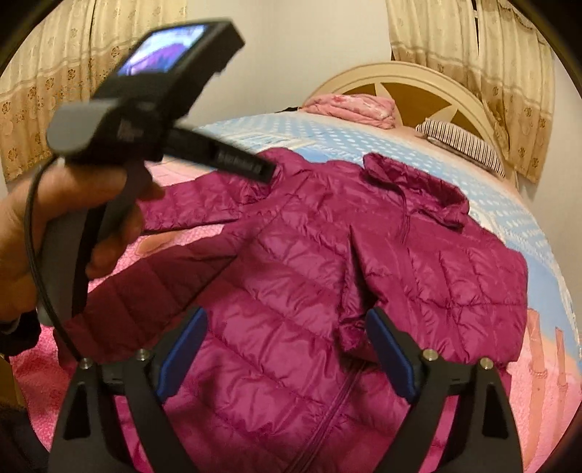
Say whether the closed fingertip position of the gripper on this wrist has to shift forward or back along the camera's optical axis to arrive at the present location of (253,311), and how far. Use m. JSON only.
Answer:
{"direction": "forward", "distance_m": 0.042}

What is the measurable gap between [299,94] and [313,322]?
2.147 meters

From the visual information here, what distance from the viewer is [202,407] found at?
0.373ft

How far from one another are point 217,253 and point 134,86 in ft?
0.560

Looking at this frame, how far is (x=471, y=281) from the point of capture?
0.185 meters

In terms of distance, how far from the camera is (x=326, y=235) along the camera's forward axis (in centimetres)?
24.3

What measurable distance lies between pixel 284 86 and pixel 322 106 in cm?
88.6

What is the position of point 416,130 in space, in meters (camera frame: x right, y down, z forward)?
(0.808, -0.722, 1.043)

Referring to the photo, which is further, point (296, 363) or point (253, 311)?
point (253, 311)

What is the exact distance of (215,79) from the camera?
1397 mm

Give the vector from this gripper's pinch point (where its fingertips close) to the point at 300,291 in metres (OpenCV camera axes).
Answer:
(0.012, 0.001, 0.058)

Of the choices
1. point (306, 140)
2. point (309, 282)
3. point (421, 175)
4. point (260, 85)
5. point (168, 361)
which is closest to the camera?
point (168, 361)

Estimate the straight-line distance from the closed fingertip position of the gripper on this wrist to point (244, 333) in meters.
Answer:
0.051

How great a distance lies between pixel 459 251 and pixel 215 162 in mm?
296

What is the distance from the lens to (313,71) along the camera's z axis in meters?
1.499

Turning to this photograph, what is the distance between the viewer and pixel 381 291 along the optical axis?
0.442 feet

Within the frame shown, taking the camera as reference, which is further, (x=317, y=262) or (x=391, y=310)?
(x=317, y=262)

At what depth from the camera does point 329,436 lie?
101 millimetres

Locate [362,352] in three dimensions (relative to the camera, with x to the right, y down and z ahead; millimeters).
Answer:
(52, 69, 130)

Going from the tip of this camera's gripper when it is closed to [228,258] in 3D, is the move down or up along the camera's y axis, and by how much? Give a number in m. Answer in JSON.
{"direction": "up", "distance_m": 0.026}

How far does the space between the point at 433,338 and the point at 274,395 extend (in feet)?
0.469

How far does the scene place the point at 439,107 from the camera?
1.050 meters

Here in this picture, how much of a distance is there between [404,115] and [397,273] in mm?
1713

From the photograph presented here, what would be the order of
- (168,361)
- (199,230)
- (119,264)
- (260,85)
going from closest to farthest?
(168,361) < (119,264) < (199,230) < (260,85)

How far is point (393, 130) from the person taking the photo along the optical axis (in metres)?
1.111

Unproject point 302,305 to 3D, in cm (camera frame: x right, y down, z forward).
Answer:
(1.5, 4.7, 17.7)

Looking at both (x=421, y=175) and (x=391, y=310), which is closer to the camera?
(x=391, y=310)
